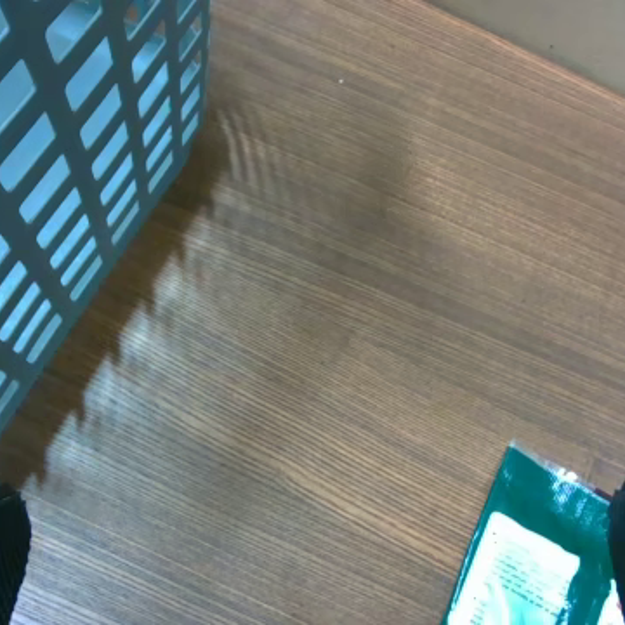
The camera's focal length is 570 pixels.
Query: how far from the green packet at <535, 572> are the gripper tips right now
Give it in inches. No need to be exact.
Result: 10 in.
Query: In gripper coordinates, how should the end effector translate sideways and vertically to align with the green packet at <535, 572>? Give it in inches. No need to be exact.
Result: Right by 5 in, down by 7 in.
